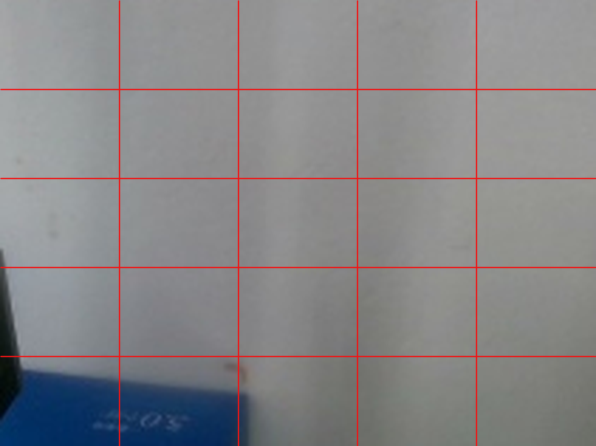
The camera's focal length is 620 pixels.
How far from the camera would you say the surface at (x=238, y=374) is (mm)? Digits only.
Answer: 251
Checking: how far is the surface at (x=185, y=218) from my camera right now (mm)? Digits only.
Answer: 238
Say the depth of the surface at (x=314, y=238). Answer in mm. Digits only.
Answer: 235
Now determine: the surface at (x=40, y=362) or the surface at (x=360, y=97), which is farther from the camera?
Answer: surface at (x=40, y=362)
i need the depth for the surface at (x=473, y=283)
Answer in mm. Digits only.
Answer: 233
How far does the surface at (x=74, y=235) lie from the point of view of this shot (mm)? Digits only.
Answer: 244
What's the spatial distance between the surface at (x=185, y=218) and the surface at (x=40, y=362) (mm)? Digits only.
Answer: 95
